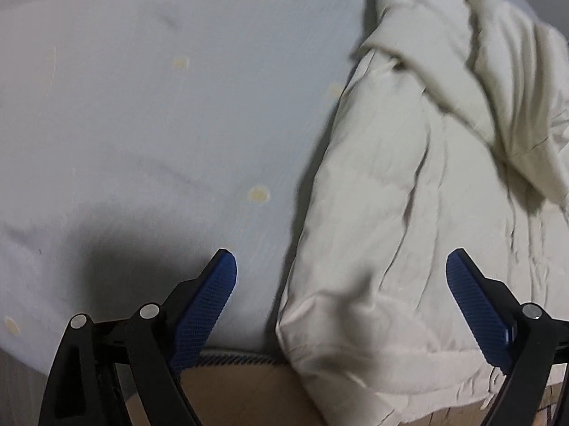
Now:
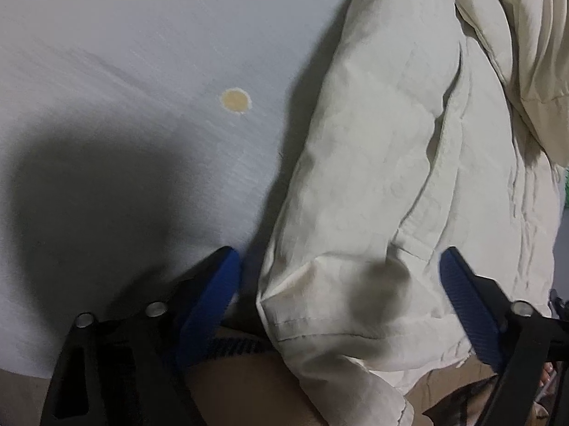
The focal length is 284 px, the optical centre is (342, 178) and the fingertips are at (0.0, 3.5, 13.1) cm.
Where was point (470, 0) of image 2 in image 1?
[437, 83]
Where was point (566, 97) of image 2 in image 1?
[543, 142]
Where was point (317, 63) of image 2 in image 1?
[314, 163]
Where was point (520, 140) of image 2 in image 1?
[517, 193]
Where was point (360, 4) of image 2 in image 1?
[341, 113]
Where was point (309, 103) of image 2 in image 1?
[308, 194]
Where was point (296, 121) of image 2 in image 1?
[301, 207]
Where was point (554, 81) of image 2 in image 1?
[531, 132]
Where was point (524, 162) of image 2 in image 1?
[525, 211]
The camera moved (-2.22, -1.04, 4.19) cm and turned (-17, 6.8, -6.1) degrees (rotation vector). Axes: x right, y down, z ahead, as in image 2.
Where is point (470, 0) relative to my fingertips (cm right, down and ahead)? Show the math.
Match in image 1: (437, 83)
Lens distortion: too large to triangulate
Depth by eye ~ 15.2 cm
Right of the camera ~ 8.8 cm
Down from the camera ~ -12.2 cm
From the fingertips = (right, down, depth) - fingertips = (8.8, -12.2, 15.2) - (0.0, 3.5, 13.1) = (8.8, -15.7, 2.1) cm
Between the fingers? no
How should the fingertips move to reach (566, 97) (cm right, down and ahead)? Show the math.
Match in image 1: (543, 142)
Lens distortion: too large to triangulate
Depth by eye ~ 19.0 cm
Right of the camera ~ 20.3 cm
Down from the camera ~ -7.4 cm
From the fingertips = (right, down, depth) - fingertips = (20.3, -7.4, 19.0) - (0.0, 3.5, 13.1) = (20.3, -10.9, 5.9) cm
Between the fingers? no
